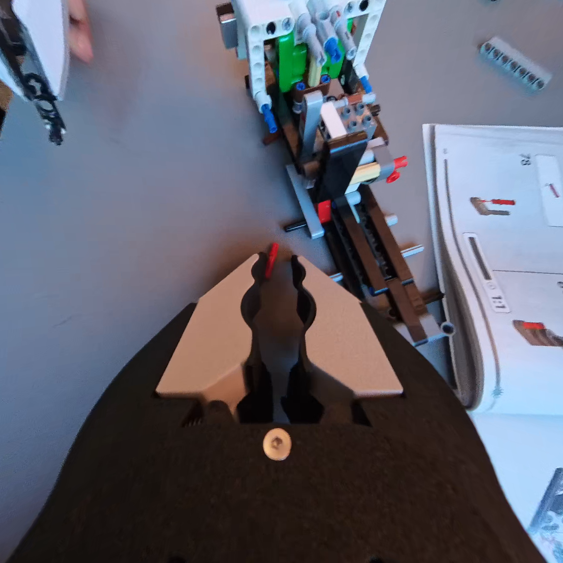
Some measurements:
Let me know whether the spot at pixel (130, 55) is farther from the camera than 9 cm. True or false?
true

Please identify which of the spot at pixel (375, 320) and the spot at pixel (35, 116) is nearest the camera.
the spot at pixel (375, 320)

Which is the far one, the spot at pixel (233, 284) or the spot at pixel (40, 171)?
the spot at pixel (40, 171)

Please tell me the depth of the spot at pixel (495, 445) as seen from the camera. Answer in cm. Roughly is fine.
13 cm

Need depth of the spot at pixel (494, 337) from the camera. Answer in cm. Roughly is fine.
12 cm

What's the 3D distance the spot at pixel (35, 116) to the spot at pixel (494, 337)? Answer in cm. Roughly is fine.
33 cm

